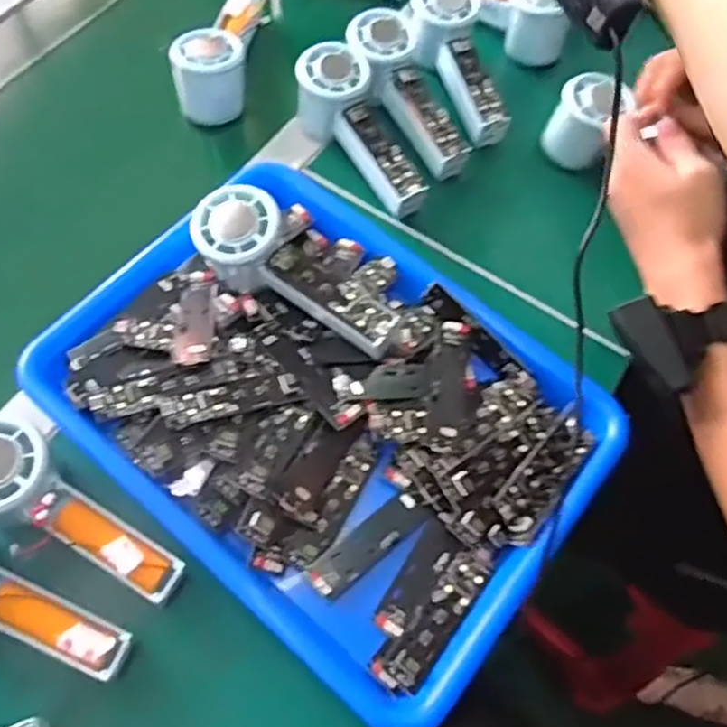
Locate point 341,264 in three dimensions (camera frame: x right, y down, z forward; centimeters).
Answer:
(-1.7, -7.3, 50.8)

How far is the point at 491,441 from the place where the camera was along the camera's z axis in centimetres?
45.2

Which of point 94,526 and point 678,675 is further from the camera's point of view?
point 678,675

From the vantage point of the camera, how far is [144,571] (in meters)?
0.403

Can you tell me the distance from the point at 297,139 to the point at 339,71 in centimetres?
6.8

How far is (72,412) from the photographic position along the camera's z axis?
437 mm

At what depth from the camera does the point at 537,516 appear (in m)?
0.447

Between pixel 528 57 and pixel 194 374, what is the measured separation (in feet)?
1.475

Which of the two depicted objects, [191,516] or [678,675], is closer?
[191,516]

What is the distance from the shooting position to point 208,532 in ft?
1.374

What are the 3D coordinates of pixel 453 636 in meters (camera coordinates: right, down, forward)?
(0.051, 0.156, 0.414)

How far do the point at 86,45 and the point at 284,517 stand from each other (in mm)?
672

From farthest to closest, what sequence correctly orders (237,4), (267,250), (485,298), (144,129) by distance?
(144,129)
(237,4)
(485,298)
(267,250)

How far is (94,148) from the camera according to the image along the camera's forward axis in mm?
812

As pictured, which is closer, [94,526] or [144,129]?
[94,526]

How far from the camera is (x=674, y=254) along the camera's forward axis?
1.663 ft

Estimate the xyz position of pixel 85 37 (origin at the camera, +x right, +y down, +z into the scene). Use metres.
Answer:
(-0.336, -0.393, 0.806)

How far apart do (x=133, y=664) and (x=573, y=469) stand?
294 mm

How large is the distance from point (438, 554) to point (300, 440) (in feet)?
0.362

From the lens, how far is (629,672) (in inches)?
40.06

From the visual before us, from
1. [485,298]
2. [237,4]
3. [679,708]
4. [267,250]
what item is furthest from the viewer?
[679,708]

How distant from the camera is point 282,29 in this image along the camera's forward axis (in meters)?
0.748

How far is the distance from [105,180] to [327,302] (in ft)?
1.675
